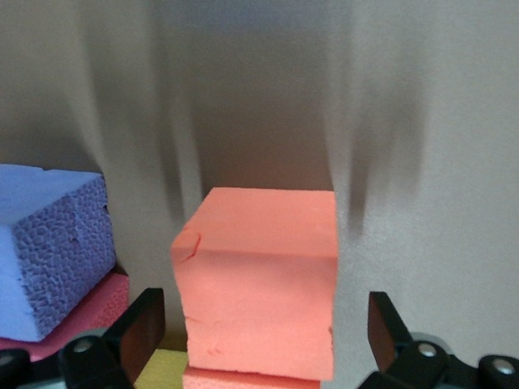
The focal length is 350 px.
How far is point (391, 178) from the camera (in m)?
0.169
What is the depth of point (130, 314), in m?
0.125
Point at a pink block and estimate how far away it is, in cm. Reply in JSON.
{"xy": [255, 254], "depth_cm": 12.0}
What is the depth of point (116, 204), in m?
0.190
